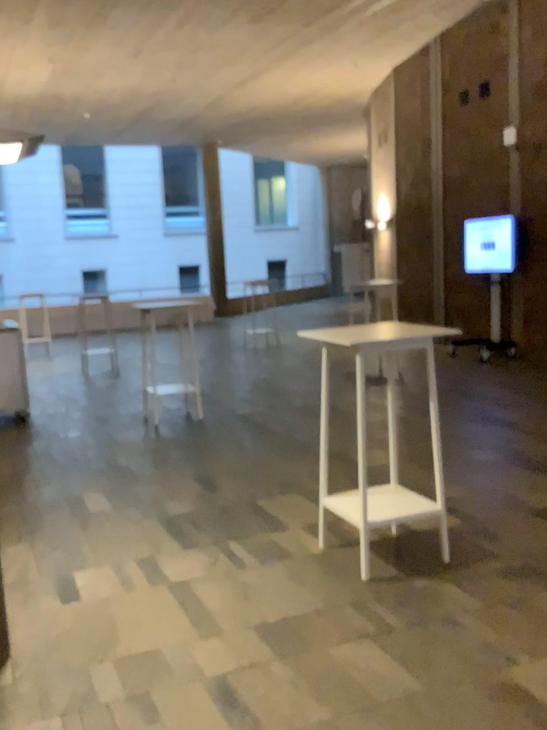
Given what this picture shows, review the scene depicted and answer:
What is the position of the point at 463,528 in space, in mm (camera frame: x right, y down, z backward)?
(1058, 912, -4367)

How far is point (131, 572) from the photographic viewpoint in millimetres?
3975

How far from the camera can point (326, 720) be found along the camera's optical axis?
2650mm

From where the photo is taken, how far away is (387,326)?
402cm

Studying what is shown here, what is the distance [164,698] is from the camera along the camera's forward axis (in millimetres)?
2822

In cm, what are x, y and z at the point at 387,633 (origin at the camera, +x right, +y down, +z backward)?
(47, 111, -324)

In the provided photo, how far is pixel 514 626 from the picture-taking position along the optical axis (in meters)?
3.25

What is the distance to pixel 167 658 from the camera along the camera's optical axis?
3.10 m

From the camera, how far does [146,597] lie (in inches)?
145

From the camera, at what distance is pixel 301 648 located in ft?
10.3

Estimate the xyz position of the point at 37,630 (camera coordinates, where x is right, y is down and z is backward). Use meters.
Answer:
(-1.04, 1.17, -3.40)

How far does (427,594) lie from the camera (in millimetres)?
3600
